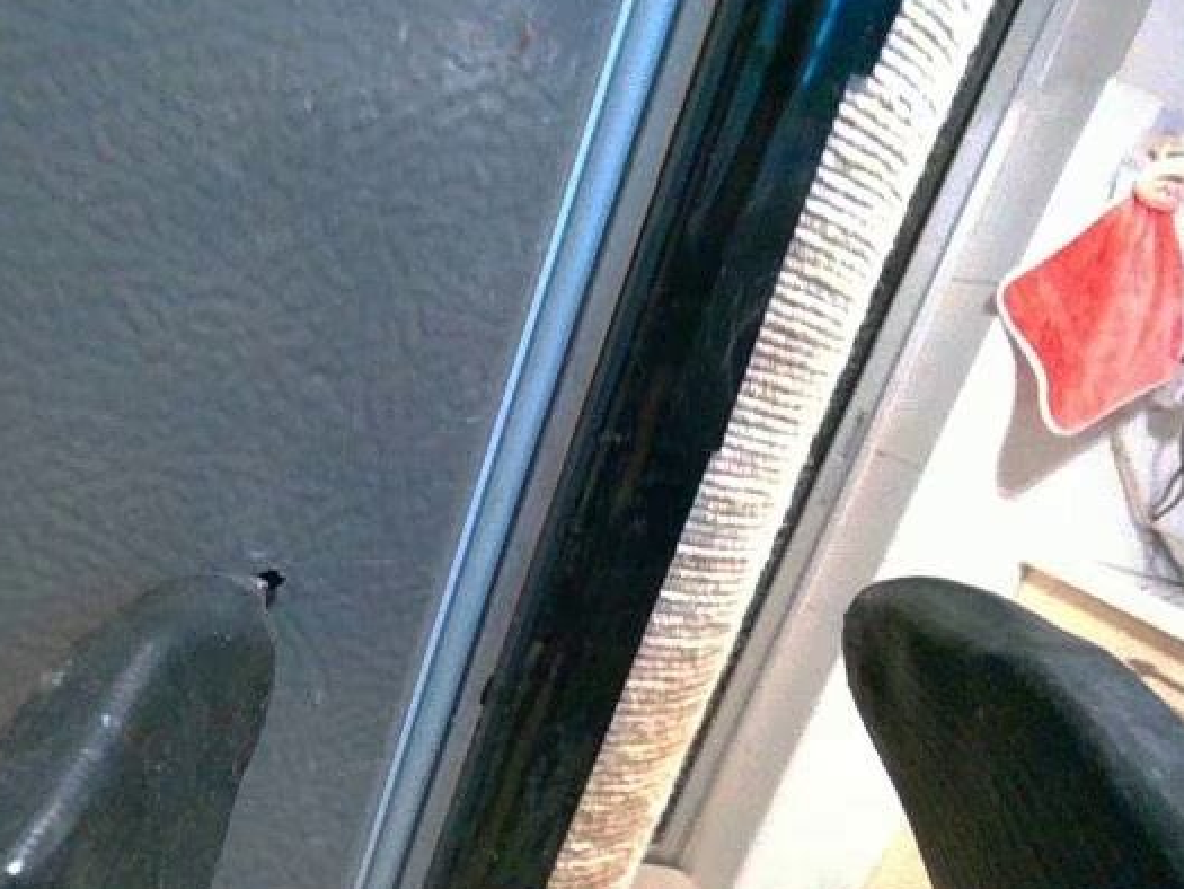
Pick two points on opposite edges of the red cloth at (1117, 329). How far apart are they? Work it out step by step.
Physical span ≈ 19.0 cm
Edges: (1066, 244), (1154, 389)
Span in pixels = √((1154 - 1066)² + (389 - 244)²) = 170 px
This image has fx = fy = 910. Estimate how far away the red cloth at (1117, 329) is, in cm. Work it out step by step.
Depth = focal length × physical span / span in pixels = 910 × 19.0 / 170 = 101.7 cm
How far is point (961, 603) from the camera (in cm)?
8.6
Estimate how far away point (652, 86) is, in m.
0.093
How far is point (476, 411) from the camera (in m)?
0.105
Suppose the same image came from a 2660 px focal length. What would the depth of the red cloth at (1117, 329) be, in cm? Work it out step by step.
Depth = focal length × physical span / span in pixels = 2660 × 19.0 / 170 = 297.3 cm
